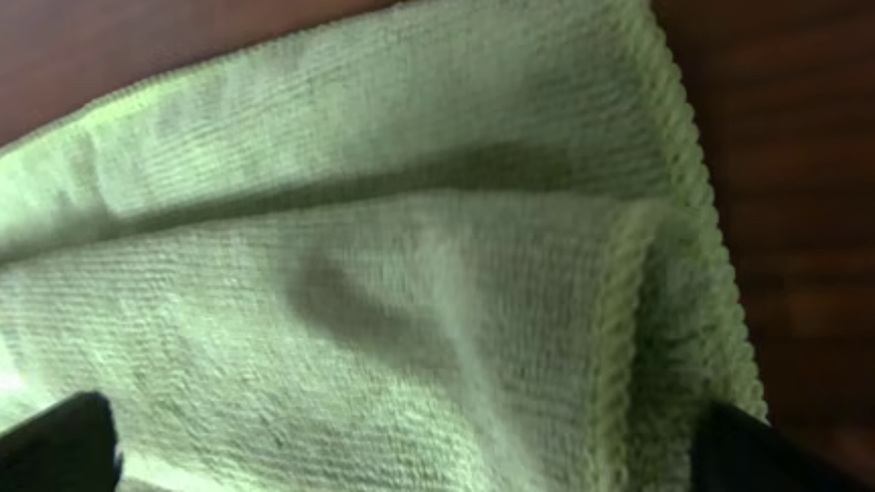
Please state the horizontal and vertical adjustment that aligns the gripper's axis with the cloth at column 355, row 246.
Left: 0.7 centimeters, then up: 2.2 centimeters.
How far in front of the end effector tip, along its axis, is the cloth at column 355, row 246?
Approx. 2.3 centimeters.
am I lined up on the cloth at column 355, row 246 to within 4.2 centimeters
yes
